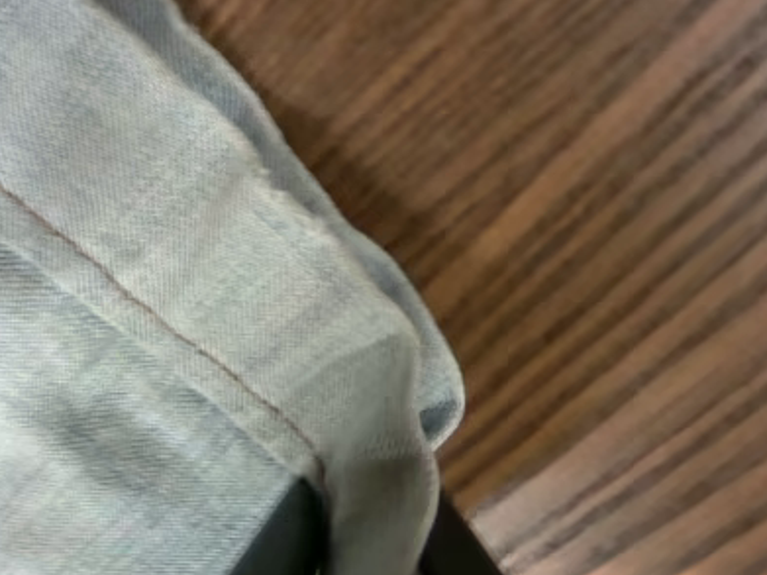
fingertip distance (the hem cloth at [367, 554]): 19 millimetres.
